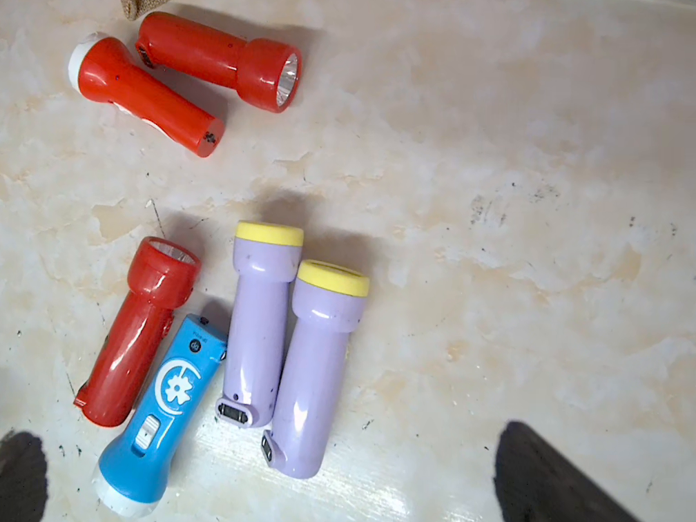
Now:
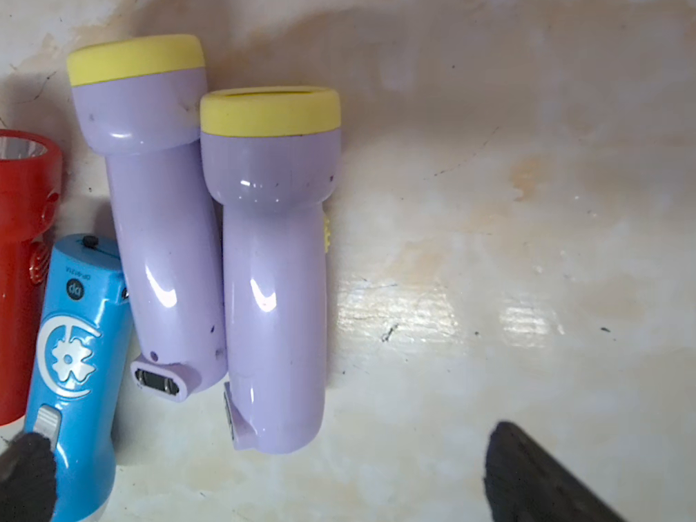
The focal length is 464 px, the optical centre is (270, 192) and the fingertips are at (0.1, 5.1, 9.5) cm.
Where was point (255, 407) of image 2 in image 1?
[289, 441]
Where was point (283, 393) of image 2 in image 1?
[308, 436]
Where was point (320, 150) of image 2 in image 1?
[356, 306]
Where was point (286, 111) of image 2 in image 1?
[346, 282]
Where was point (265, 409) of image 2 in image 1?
[294, 445]
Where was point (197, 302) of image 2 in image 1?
[268, 371]
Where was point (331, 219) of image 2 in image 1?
[350, 345]
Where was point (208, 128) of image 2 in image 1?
[304, 278]
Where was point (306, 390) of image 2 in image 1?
[319, 439]
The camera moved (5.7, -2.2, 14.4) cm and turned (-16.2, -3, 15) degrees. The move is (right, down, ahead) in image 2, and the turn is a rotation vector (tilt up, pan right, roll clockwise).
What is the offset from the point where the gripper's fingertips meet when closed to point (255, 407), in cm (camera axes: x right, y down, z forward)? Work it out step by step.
Same point in image 1: (289, 441)
Lens distortion: small, but non-square pixels can throw off triangulation
Estimated depth ≈ 16.3 cm
Right of the camera ≈ -0.5 cm
Down from the camera ≈ 7.1 cm
Offset = (right, down, depth) - fingertips = (-0.5, 7.1, 16.3) - (0.1, 5.1, 9.5) = (-0.6, 2.0, 6.8) cm
Between the fingers? no
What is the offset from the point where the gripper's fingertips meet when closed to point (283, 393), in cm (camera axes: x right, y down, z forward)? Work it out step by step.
Same point in image 1: (308, 436)
Lens distortion: small, but non-square pixels can throw off triangulation
Estimated depth ≈ 16.0 cm
Right of the camera ≈ 0.5 cm
Down from the camera ≈ 6.5 cm
Offset = (right, down, depth) - fingertips = (0.5, 6.5, 16.0) - (0.1, 5.1, 9.5) = (0.4, 1.4, 6.5) cm
Between the fingers? no
